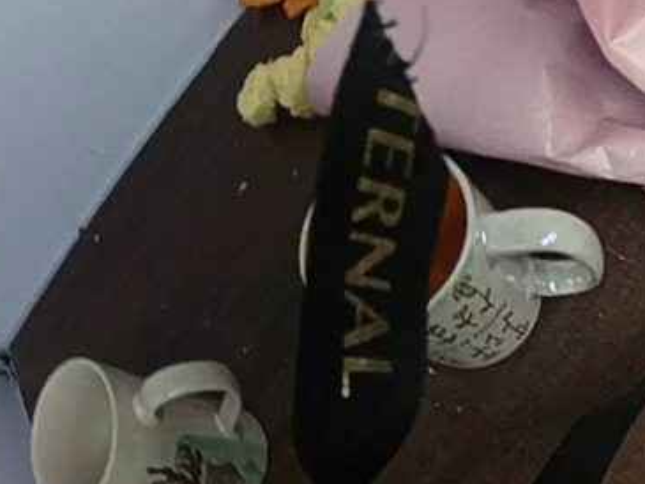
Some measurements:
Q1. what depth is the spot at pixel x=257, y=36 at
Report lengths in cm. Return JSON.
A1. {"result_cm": 57.0}

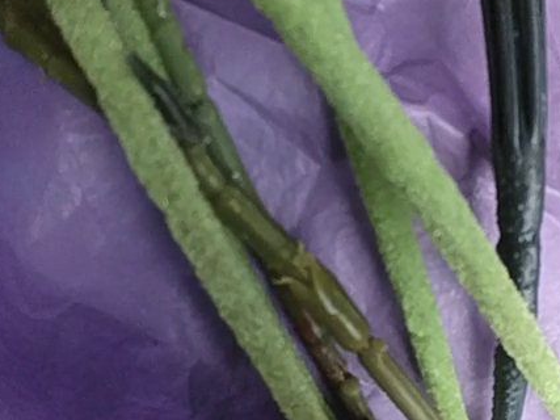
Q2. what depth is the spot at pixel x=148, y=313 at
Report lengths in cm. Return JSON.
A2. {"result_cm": 7.5}

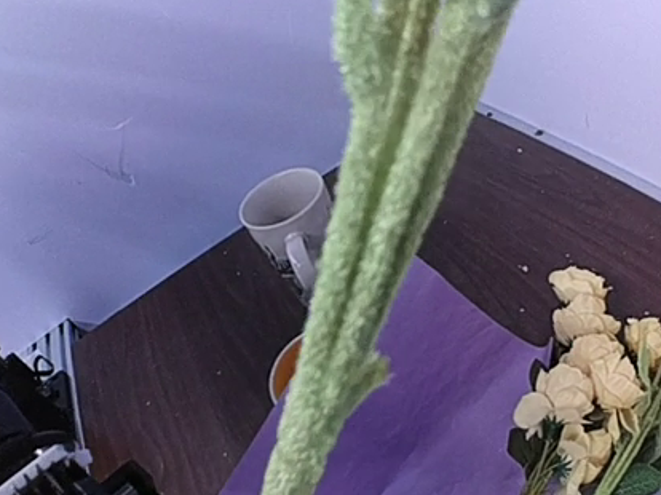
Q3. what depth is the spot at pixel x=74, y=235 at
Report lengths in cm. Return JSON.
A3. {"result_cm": 74.1}

